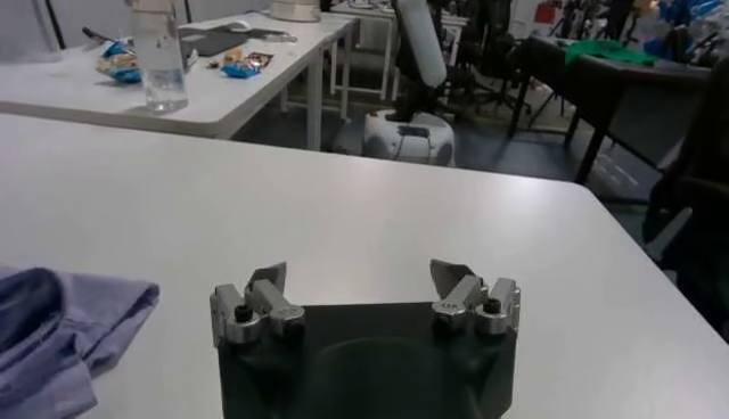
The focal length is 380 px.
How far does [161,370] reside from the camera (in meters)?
0.251

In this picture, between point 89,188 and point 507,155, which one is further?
point 507,155

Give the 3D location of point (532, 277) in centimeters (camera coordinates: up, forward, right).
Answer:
(-6.1, 36.4, 15.9)

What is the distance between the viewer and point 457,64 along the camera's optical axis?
352.5cm

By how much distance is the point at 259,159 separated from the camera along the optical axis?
528 mm

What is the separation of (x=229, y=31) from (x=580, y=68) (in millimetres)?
1738

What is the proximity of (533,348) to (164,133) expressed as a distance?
22.54 inches

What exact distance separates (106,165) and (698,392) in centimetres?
63.9

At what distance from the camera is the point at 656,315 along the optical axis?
33.4 centimetres

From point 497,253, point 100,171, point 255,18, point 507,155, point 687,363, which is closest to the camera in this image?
point 687,363

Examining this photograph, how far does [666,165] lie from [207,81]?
7.446 ft

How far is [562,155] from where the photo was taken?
9.220 feet

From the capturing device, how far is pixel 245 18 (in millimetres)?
1919

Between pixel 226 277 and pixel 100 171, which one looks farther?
pixel 100 171

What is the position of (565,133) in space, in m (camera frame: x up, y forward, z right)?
(0.682, 3.206, 1.681)

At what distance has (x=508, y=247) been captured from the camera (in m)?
0.403

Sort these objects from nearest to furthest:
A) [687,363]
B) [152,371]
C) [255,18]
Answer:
[152,371] → [687,363] → [255,18]

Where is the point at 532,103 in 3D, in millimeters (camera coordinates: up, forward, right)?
(1104, 3754, 1637)

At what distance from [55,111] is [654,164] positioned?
8.360 feet

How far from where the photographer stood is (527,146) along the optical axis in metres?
2.909

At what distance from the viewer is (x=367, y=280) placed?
34.2cm

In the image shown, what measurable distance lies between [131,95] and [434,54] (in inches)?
65.15
